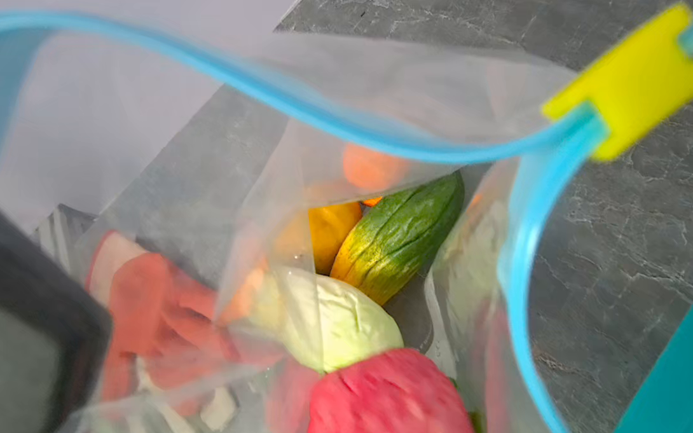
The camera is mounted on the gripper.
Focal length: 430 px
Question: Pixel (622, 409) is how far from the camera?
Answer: 22.0 centimeters.

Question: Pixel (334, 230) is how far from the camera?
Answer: 30.7 centimeters.

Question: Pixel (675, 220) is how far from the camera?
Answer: 24.1 centimeters.

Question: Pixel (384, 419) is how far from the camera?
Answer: 14.7 centimeters.

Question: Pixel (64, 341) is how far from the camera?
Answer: 5.4 centimeters.

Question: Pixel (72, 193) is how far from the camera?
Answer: 58.9 centimeters.

